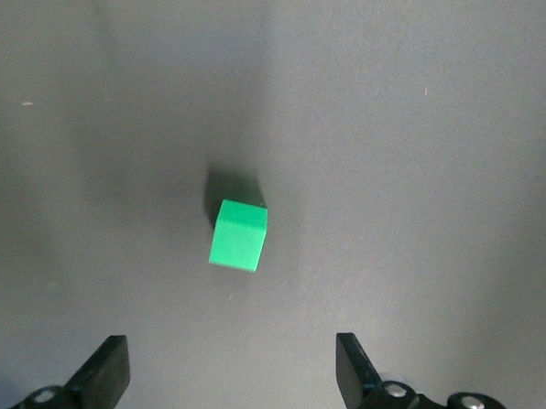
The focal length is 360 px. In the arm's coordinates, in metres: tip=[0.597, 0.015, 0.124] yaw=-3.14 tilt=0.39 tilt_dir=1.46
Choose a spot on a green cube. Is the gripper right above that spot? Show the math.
Green cube: pixel (241, 223)
Where the gripper would land: (246, 251)
Error right in the image ≈ -0.003 m
Error up in the image ≈ 0.020 m
Image right, in the arm's axes = (cos(yaw), sin(yaw)) = (cos(-3.14), sin(-3.14)) = (-1.000, -0.002)
Image up, in the arm's axes = (-sin(yaw), cos(yaw)) = (0.002, -1.000)
Move = error right × image right + error up × image up = -0.003 × (-1.000, -0.002) + 0.020 × (0.002, -1.000) = (0.003, -0.020) m
Goal = tip + move = (0.597, 0.015) + (0.003, -0.020) = (0.600, -0.005) m
Distance to move = √(0.003² + (-0.020)²) = 0.02022 m
Lined up (within 0.02 m)? 0.02022 ≥ 0.02, so no
